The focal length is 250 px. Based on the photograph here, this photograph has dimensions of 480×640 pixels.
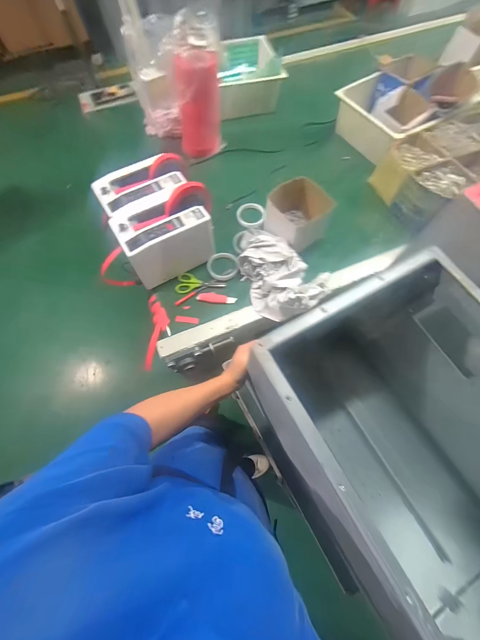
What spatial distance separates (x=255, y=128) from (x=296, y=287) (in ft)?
2.431

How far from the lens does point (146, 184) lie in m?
0.632

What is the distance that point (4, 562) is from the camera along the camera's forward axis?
12.0cm

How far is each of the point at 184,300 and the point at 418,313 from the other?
0.506 m

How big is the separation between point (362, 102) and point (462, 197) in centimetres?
73.4

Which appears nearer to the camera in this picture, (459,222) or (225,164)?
(459,222)

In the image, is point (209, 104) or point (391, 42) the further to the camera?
point (391, 42)

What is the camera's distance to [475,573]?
0.443m

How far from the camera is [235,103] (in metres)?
0.899

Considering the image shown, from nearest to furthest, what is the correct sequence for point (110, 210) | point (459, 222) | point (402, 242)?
1. point (459, 222)
2. point (110, 210)
3. point (402, 242)

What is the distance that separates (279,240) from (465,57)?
120.7 cm

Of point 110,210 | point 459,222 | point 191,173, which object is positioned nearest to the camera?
point 459,222

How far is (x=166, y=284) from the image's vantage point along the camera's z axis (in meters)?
0.671

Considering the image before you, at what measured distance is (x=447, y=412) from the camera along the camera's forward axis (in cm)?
59.8

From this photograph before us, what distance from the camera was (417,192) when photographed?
2.231 feet

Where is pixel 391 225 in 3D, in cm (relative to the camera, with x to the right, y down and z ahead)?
(46.4, -29.2, 77.3)

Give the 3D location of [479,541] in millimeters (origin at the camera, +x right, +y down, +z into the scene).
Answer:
(441, 411, 456)

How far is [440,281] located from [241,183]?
719 mm

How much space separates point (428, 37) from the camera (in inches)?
40.49

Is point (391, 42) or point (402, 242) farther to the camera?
point (391, 42)

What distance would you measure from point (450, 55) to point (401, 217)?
90.4cm

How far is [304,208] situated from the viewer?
27.70 inches

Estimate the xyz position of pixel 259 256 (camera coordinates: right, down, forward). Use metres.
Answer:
(0.046, -0.164, 0.647)
